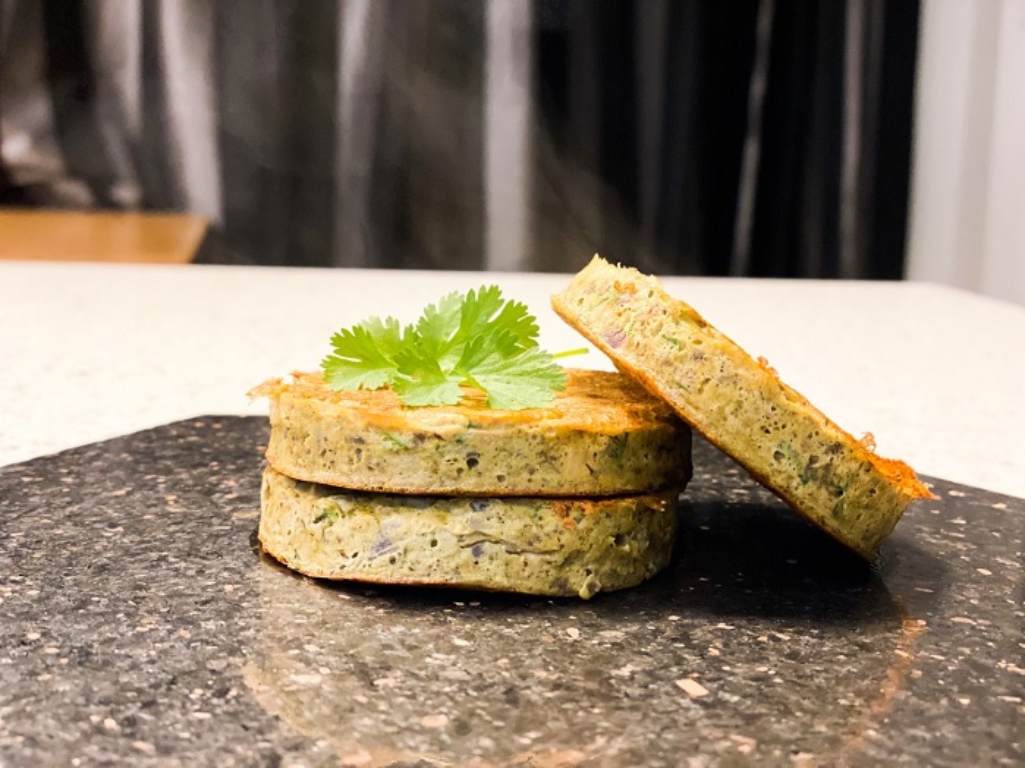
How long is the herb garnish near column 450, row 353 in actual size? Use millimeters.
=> About 47 mm.
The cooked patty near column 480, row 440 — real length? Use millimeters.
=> About 72 mm, I think.
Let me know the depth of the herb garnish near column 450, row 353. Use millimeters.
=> Maybe 345 mm.
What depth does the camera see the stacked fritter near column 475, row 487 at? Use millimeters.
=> About 321 mm from the camera.
